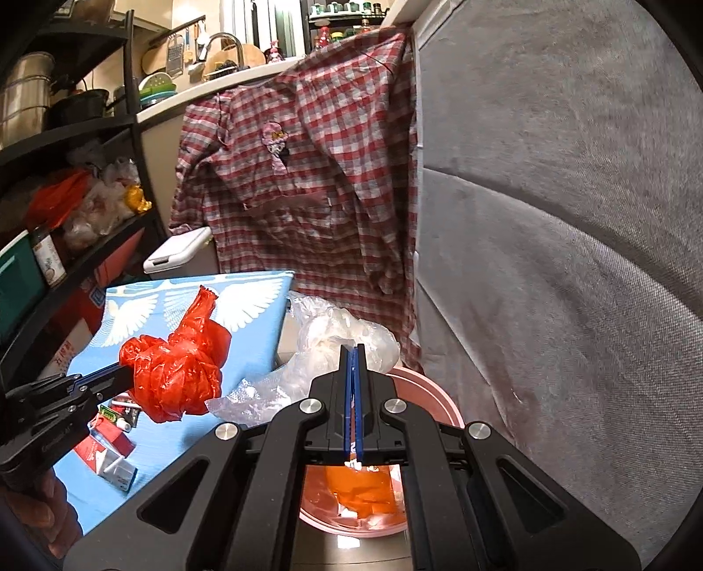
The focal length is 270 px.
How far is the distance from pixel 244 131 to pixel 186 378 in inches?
28.35

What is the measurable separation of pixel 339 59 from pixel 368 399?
59.1 cm

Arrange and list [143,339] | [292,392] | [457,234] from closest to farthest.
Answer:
[292,392] < [143,339] < [457,234]

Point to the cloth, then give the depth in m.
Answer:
(246, 303), 0.471 m

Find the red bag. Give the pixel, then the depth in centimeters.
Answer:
[175,377], 15.7 centimeters

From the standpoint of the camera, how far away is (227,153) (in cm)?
67.6

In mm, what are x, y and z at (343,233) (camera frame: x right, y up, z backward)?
(-19, 134, -645)

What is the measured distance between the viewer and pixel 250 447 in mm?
66

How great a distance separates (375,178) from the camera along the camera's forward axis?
0.438 meters

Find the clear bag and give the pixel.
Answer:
(334,347)

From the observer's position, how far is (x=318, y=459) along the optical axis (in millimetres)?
67

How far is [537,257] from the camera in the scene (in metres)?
0.155

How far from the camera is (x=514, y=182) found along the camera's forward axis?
0.168 meters

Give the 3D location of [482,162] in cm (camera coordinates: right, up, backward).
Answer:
(12.1, 11.7, -20.9)

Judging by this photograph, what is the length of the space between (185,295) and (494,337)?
55.4 centimetres

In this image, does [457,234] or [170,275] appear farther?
[170,275]

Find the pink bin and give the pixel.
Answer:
(443, 397)

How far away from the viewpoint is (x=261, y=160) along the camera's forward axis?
672mm

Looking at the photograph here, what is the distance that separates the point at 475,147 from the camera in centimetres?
21.6

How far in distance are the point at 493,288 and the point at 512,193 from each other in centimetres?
9.1

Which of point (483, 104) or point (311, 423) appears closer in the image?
point (311, 423)
